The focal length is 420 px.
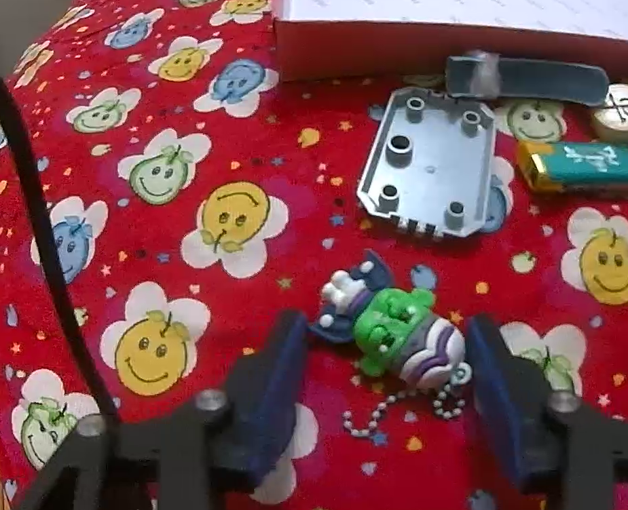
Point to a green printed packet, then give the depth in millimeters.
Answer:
[597, 169], 130 millimeters

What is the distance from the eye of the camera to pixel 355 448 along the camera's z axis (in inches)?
4.39

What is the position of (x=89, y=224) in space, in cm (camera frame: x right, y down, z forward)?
(-9.4, -1.0, 15.5)

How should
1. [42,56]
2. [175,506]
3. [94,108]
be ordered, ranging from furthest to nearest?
[42,56] > [94,108] > [175,506]

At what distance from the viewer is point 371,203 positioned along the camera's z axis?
0.139 meters

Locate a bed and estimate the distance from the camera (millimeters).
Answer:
[237,131], 172 millimeters

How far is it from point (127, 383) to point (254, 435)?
0.070 m

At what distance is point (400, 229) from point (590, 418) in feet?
0.284

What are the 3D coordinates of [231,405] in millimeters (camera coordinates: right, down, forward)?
(-18, 32, 83)

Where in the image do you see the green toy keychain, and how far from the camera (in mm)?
(400, 338), 110 mm

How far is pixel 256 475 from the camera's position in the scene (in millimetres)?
72

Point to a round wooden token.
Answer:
(624,111)

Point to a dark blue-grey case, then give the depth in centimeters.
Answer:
(526, 81), 15.5 centimeters

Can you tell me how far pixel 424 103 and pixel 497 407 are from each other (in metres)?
0.129

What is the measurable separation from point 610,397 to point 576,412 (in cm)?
5.8

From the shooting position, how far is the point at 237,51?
19.6 cm

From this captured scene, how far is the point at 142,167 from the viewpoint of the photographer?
0.168m

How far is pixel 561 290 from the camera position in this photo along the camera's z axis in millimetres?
124

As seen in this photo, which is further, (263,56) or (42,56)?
(42,56)

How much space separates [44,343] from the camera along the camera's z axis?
0.133 metres

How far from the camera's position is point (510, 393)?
8.0 cm

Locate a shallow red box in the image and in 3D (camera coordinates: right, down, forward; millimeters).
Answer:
(466, 43), at (62, -89, 150)

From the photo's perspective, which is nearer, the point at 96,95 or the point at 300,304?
the point at 300,304
